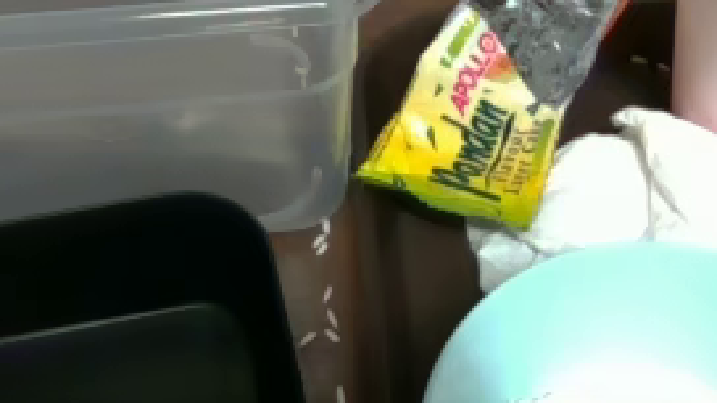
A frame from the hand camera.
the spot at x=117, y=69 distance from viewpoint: 215 millimeters
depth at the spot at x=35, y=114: 226 millimeters
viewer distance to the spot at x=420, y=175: 278 millimeters
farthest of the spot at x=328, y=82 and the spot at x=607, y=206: the spot at x=607, y=206
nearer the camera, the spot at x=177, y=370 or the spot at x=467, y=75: the spot at x=177, y=370
